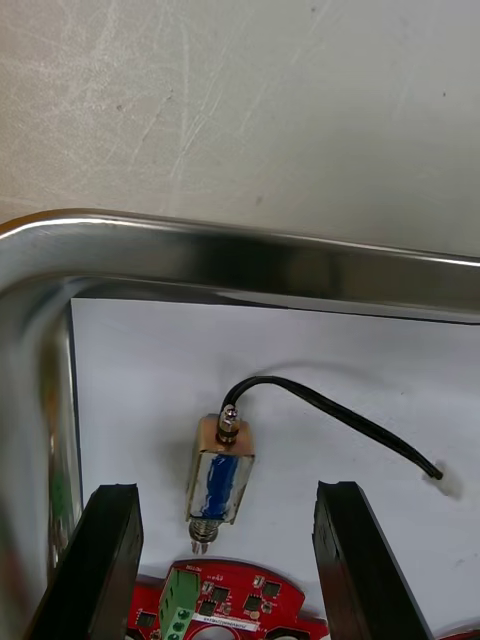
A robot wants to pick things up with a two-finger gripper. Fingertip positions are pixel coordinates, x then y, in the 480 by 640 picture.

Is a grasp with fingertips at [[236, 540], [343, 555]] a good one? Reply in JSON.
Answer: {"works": false, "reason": "misses"}

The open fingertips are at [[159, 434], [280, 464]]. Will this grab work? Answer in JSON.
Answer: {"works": true}

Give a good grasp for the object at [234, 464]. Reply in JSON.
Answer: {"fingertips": [[157, 444], [281, 462]]}

